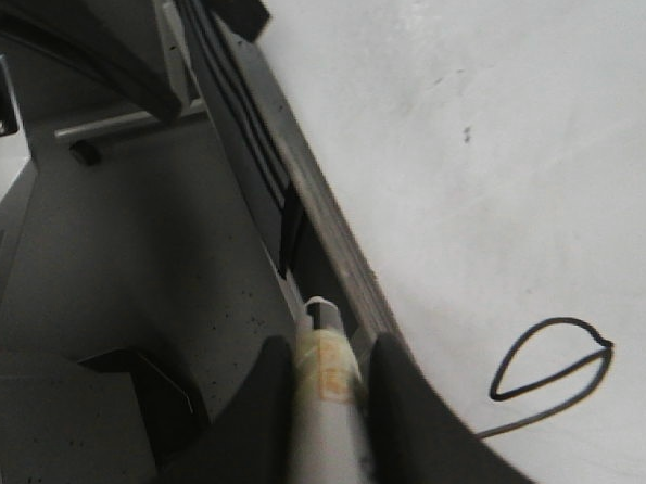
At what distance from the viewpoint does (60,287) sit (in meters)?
1.191

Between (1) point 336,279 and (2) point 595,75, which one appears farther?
(1) point 336,279

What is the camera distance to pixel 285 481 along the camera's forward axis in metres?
0.086

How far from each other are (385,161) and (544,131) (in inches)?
3.27

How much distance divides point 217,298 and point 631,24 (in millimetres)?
1084

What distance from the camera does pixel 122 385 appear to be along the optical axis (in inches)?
34.47

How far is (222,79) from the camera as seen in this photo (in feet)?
2.030

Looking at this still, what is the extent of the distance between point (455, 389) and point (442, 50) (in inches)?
6.88

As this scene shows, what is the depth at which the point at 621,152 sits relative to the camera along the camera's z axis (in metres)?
0.229

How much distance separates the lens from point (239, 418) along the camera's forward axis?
0.081 m

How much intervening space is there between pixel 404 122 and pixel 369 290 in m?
0.094

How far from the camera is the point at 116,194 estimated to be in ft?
4.264

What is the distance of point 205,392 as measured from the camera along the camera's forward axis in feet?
3.710

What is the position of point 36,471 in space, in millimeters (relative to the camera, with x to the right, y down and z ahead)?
(-285, 228, 538)

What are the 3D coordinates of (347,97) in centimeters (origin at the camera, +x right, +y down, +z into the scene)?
(1.5, -8.6, 31.4)

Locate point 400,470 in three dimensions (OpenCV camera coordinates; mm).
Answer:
(10, 29, 69)

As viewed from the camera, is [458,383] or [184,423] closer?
[458,383]

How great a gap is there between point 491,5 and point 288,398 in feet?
0.806

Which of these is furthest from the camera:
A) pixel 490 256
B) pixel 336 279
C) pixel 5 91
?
pixel 5 91

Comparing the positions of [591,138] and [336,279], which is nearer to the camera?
[591,138]

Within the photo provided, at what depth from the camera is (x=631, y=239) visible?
8.85 inches

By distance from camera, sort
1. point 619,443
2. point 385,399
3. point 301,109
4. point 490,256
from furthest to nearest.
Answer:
point 301,109
point 490,256
point 619,443
point 385,399

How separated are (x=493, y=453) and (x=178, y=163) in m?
1.362
